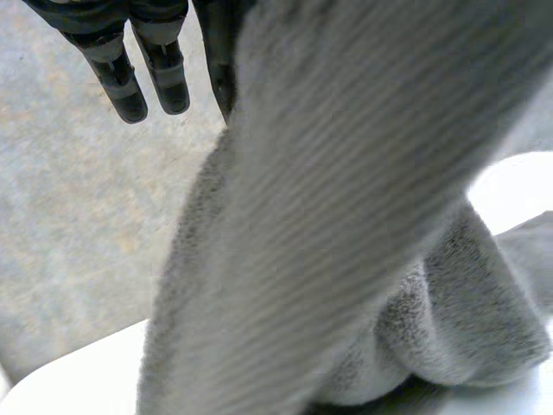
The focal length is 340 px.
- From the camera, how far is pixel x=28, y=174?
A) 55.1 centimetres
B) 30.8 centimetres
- A)
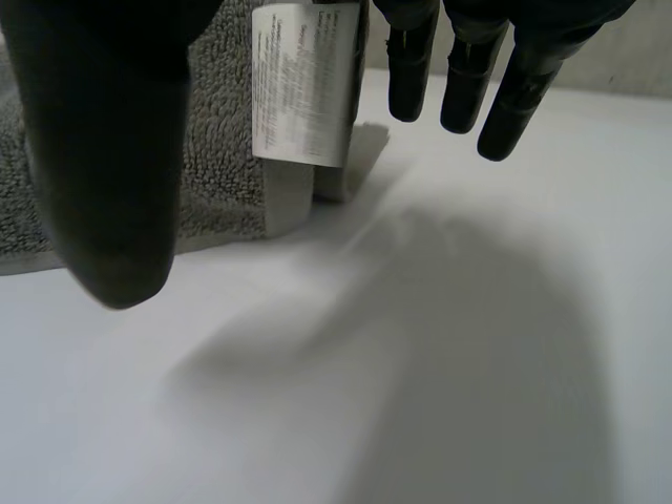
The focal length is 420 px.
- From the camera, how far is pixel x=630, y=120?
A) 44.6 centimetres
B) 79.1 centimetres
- A)
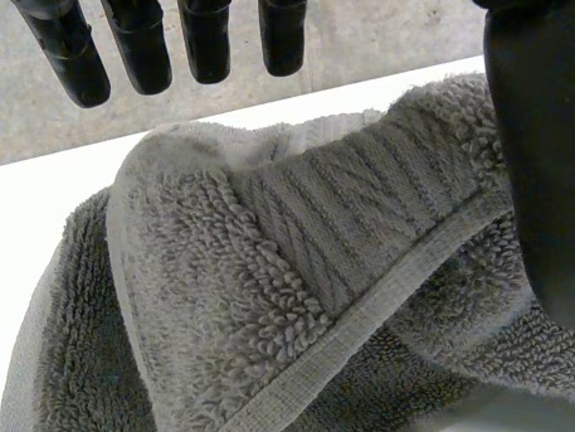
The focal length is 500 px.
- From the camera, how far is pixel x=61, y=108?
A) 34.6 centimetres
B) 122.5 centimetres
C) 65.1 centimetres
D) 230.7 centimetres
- C)
